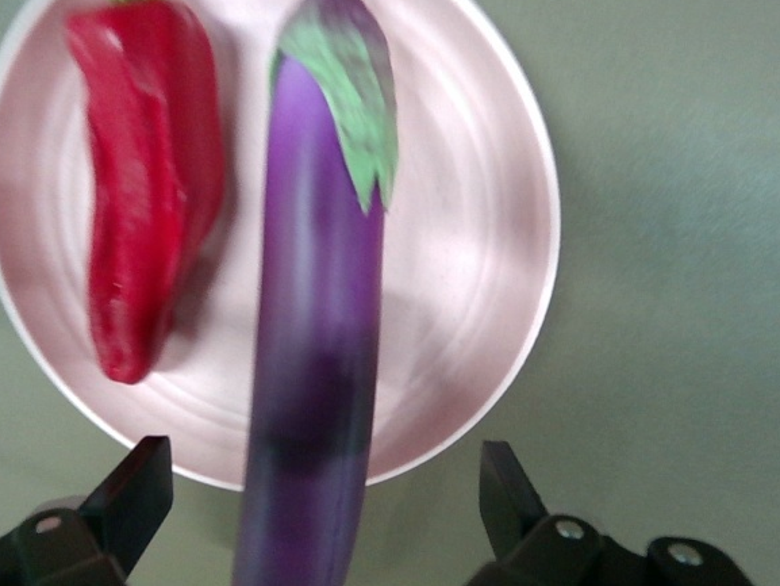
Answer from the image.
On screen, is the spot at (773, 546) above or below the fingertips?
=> The spot at (773, 546) appears below the fingertips in the 2D image.
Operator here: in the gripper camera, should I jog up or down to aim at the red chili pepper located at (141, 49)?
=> Up, in its own frame.
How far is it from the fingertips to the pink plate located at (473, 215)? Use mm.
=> Close to 96 millimetres.
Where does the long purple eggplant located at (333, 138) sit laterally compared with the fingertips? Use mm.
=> Roughly 4 millimetres to the right.
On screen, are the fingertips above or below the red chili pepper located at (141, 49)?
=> The fingertips appear below the red chili pepper located at (141, 49) in the image.
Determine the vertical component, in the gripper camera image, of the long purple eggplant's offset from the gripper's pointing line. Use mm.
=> Shift 97 millimetres up to line up.
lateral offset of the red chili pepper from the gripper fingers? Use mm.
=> For the red chili pepper: 51 millimetres to the left.
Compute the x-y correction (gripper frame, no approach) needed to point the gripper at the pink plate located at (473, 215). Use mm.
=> To line the gripper up with the pink plate located at (473, 215) in its own frame, it should move 49 millimetres to the right and 80 millimetres up.
